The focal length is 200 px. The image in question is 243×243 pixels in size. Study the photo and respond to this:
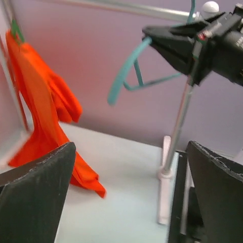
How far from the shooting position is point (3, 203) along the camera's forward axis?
69 millimetres

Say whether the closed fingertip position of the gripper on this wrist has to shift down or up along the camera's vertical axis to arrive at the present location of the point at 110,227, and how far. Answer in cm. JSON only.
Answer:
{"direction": "down", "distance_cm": 30.5}

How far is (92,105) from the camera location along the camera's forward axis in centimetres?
87.5

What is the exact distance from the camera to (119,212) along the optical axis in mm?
637

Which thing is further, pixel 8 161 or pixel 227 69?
pixel 8 161

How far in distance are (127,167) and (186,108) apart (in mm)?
368

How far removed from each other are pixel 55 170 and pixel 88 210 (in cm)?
59.2

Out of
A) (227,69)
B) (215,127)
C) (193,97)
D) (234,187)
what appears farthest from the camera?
(215,127)

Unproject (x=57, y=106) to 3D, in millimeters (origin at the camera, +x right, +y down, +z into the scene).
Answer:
(-157, -38, 495)

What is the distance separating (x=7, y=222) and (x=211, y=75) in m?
0.689

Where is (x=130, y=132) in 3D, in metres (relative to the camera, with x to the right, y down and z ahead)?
(0.044, 0.052, 0.905)

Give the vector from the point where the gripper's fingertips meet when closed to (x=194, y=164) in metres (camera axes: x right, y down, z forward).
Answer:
(0.042, 0.010, -0.019)

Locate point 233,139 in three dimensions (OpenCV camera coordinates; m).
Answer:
(0.452, 0.073, 0.771)

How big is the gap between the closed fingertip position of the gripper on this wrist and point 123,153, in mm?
682

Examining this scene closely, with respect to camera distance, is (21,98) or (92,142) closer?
(21,98)

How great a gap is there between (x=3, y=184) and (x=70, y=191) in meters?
0.667

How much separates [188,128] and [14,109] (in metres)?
0.730

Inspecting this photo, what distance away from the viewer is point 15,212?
0.076 meters

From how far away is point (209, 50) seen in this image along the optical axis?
9.65 inches

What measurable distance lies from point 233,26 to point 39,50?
72.9cm

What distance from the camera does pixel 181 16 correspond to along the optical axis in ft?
1.261

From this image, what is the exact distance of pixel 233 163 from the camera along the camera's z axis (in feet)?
0.315

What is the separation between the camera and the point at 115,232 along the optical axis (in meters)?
0.592

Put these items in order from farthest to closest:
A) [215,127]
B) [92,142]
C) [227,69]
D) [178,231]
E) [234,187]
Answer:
[92,142] > [215,127] > [178,231] > [227,69] > [234,187]

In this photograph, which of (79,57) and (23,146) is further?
(23,146)

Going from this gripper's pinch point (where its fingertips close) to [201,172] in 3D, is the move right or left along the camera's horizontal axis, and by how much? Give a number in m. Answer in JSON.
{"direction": "right", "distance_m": 0.041}

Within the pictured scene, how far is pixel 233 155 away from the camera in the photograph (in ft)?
2.678
